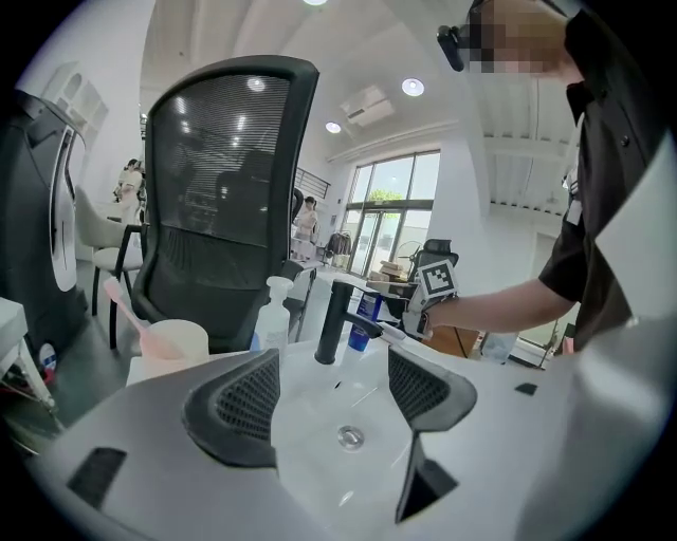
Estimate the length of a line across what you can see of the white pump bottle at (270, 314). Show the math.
True span ~ 4.5 cm
Edge pixels: (258, 313), (289, 316)
Span in pixels = sqrt((289 - 258)**2 + (316 - 313)**2) = 31 px
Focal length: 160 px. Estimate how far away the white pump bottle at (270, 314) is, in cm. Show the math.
Depth = focal length * true span / span in pixels = 160 * 4.5 / 31 = 23.2 cm
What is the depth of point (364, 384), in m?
0.28
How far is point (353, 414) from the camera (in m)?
0.21
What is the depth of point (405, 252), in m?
4.07
